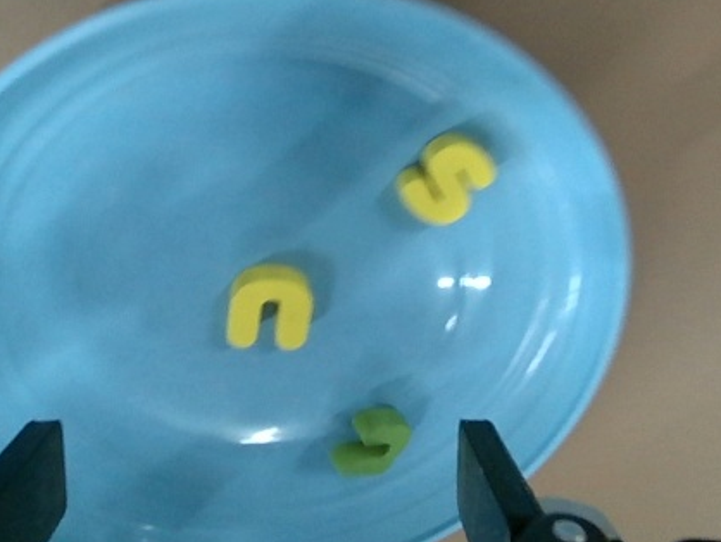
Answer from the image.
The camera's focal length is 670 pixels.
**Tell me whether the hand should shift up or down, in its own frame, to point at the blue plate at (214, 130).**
up

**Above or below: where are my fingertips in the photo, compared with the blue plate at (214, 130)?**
below

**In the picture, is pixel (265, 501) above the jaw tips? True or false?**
false

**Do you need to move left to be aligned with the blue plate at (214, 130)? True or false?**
true

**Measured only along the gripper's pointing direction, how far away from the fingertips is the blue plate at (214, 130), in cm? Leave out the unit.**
1.3

